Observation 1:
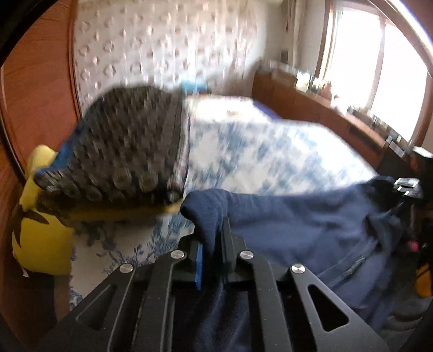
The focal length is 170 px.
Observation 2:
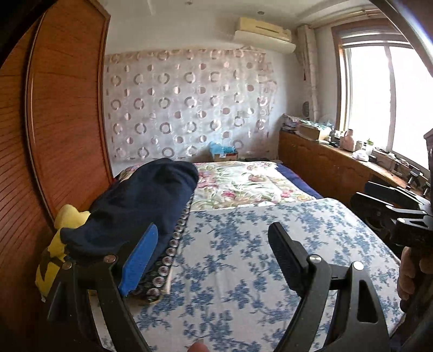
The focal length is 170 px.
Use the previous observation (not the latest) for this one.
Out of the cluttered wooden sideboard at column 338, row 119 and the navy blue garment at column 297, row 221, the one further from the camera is the cluttered wooden sideboard.
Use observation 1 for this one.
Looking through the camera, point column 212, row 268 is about 9.7 centimeters away.
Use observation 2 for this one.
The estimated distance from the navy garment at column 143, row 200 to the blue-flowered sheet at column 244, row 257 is 21.8 centimeters.
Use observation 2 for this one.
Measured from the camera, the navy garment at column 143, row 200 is 31.0 centimeters away.
